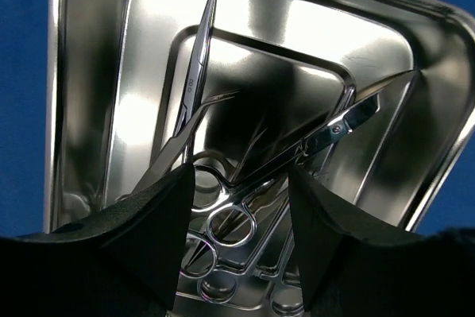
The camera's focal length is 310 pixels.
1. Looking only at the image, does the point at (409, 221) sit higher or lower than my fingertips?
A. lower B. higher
A
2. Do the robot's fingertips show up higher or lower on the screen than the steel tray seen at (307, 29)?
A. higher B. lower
B
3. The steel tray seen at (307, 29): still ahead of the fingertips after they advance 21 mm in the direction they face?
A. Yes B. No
A
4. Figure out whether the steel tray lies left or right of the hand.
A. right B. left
A
